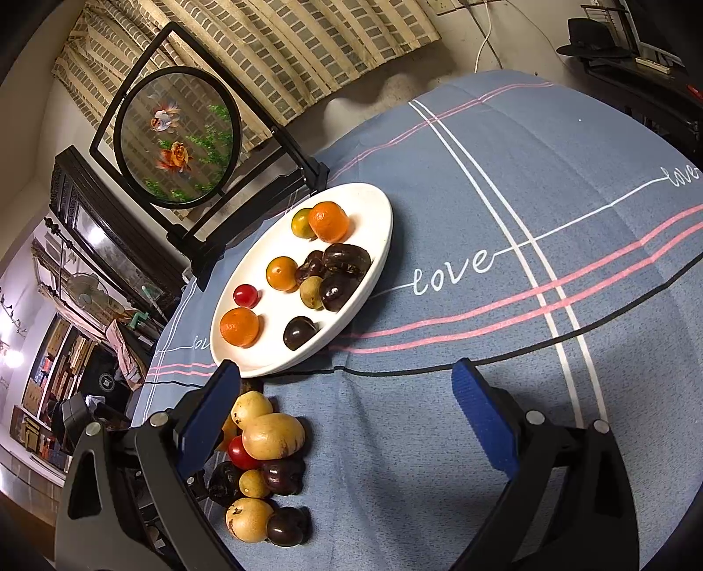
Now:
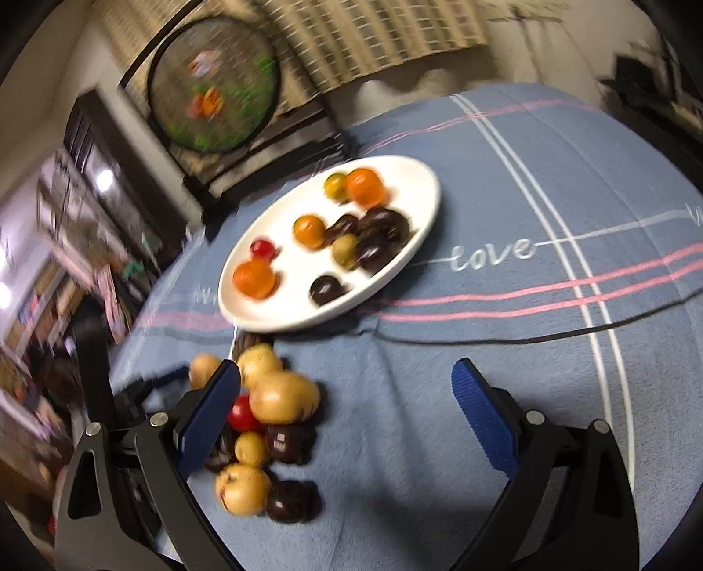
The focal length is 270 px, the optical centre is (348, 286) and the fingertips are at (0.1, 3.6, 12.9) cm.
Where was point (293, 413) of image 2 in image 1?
[280, 449]
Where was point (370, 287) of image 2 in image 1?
[337, 323]
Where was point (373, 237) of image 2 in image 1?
[334, 276]
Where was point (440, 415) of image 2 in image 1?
[407, 440]
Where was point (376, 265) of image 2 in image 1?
[338, 304]
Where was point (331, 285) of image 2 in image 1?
[301, 328]
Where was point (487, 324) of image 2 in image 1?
[449, 347]
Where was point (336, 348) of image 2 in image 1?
[315, 385]
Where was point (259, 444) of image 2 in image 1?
[258, 479]
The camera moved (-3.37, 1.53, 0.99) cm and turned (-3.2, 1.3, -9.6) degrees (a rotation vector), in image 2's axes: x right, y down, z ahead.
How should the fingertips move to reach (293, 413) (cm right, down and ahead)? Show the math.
In image 1: (280, 449)
Lens distortion: too large to triangulate
Depth: about 14.4 cm
Right of the camera: about -3.2 cm
Down from the camera: about 7.4 cm
From the fingertips = (right, down, depth) - fingertips = (-3.2, 7.4, 14.4) - (0.1, 3.6, 12.9) = (-3.3, 3.8, 1.5) cm
Between the fingers? no
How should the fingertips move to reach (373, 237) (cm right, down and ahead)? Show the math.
In image 1: (334, 276)
Lens distortion: small
Without the rotation = (334, 276) rotated by (3.2, -1.3, 9.6) degrees = (331, 258)
Disparity in x = 331 - 373 = -42 px
Pixels from centre = 331 - 348 = -17 px
Depth = (focal length * move right - pixels from centre * move ahead) / disparity = (270 * (-3.37) - (-17) * 0.99) / (-42) = (-909.9 - (-16.83)) / (-42) = -893.07 / (-42) = 21.3 cm
Right of the camera = (x - centre x) * depth / focal length = (373 - 348) * 21.3 / 270 = 2.0 cm
Down from the camera = (y - centre y) * depth / focal length = (237 - 286) * 21.3 / 270 = -3.9 cm
From the fingertips = (right, down, depth) - fingertips = (2.0, -3.9, 21.3) - (0.1, 3.6, 12.9) = (1.9, -7.5, 8.4) cm
Between the fingers? no
